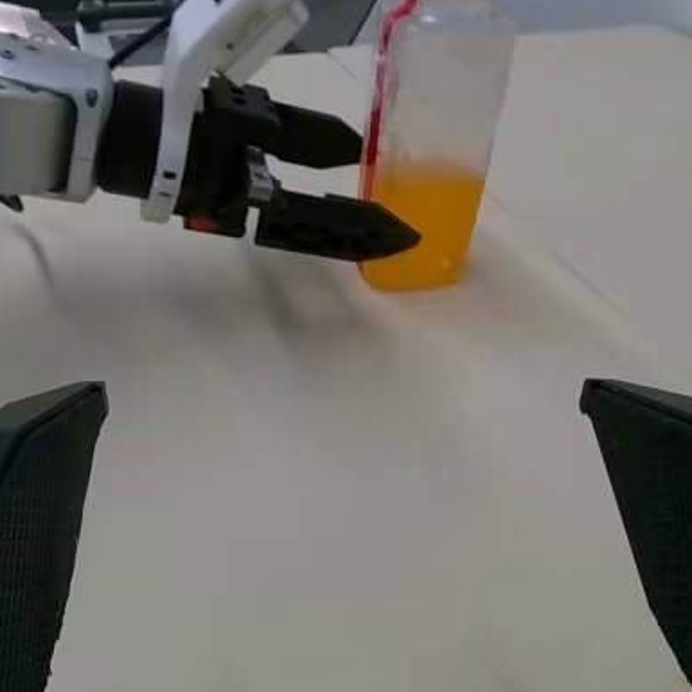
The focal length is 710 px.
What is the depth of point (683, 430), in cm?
8.0
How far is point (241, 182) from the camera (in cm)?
29.8
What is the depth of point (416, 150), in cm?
31.8
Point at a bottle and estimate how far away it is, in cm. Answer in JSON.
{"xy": [446, 42], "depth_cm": 29.0}
